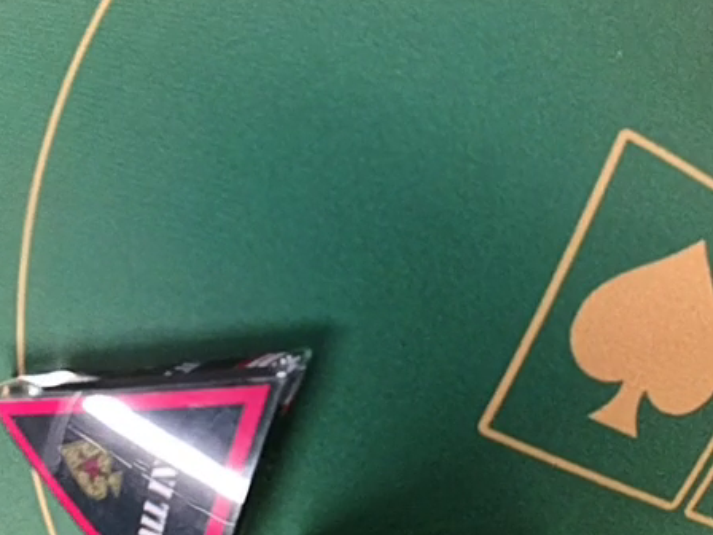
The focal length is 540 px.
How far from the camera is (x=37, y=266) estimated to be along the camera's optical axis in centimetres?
9.5

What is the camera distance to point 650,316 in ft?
0.259

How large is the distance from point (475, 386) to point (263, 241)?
0.042 m

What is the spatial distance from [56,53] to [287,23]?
4.9 centimetres

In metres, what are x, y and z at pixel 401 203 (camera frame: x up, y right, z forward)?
(0.010, 0.007, 0.084)

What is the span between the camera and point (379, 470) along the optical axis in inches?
3.46

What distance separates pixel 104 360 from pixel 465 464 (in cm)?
6.9

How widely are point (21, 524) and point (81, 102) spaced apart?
0.316 feet

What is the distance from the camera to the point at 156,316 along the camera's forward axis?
9.2 cm

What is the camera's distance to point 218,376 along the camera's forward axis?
0.082 m

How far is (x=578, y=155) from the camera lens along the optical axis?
79mm

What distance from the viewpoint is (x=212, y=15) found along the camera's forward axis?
86mm

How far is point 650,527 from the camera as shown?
81 mm

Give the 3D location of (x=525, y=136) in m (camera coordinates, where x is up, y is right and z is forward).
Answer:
(0.021, 0.026, 0.080)

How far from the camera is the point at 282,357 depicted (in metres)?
0.086

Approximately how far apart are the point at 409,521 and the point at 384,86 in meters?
0.074

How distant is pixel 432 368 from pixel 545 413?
2.0cm

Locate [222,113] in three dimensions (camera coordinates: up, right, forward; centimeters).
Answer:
(2.6, -2.3, 8.7)
